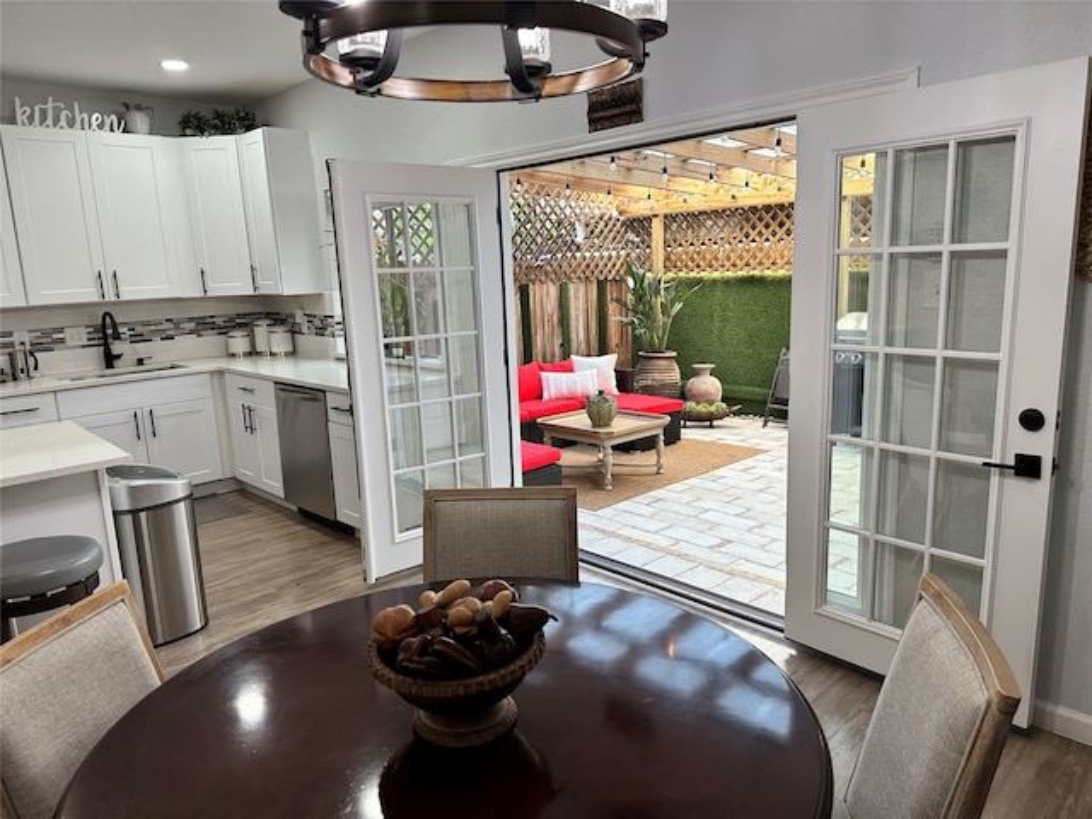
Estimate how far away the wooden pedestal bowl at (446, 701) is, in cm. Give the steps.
Opposite edges: (367, 655), (545, 645)
Actual size: about 26.6 cm
Apparent size = sqrt((545 - 367)^2 + (655 - 645)^2) = 178 px
Focal length: about 740 px
Depth = focal length * actual size / apparent size = 740 * 26.6 / 178 = 110.6 cm
